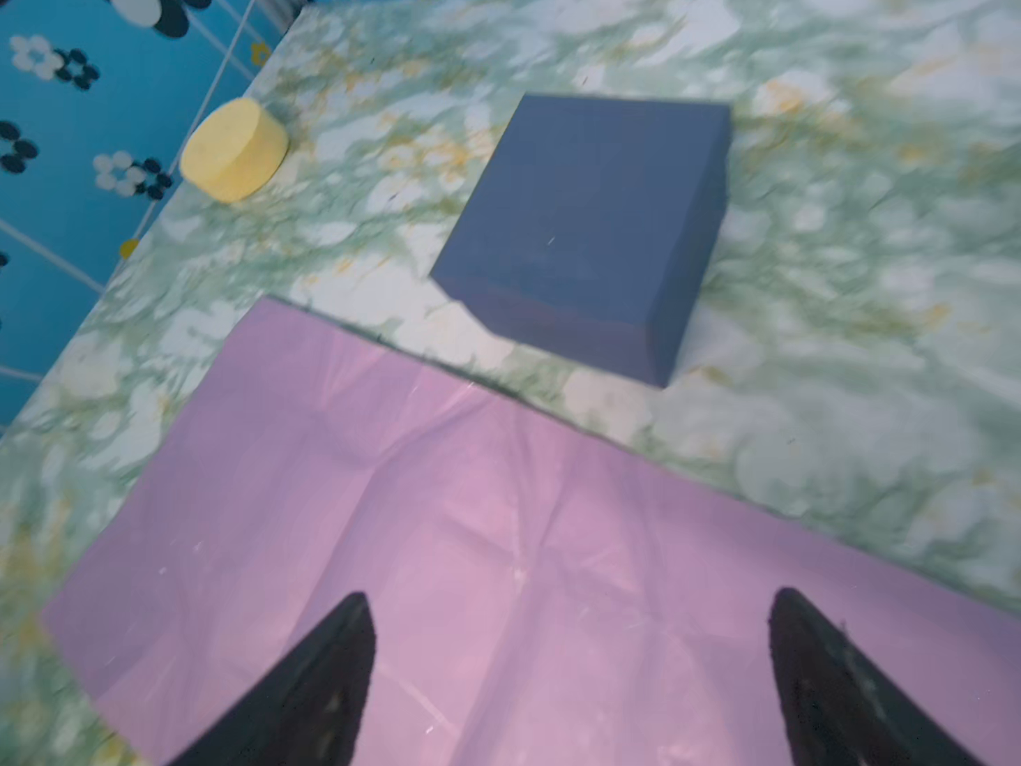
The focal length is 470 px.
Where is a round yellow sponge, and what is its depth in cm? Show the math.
Pixel: (233, 155)
Edges: (201, 188), (268, 114)
Size in the image = sqrt((268 - 201)^2 + (188 - 114)^2) = 100 px
Actual size ≈ 9.6 cm
Depth = focal length * actual size / size in the image = 470 * 9.6 / 100 = 45.1 cm
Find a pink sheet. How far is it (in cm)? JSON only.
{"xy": [567, 582], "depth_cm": 24.5}
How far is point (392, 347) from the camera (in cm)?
34.5
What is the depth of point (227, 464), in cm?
34.9
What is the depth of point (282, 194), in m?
0.465
